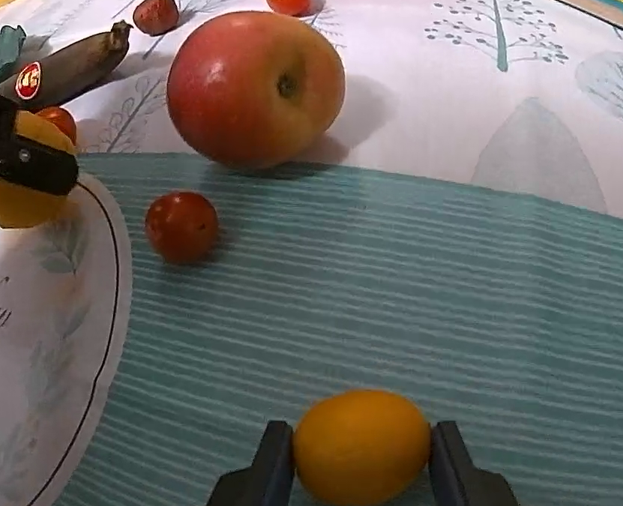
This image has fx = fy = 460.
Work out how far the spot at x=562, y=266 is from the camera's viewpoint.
Estimated at 150 mm.
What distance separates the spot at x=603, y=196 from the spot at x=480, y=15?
Just about 157 mm.
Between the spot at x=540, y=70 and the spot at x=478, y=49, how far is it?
They're about 36 mm apart.
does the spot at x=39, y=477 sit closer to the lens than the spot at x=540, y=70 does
yep
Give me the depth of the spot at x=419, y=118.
Approximately 201 mm.
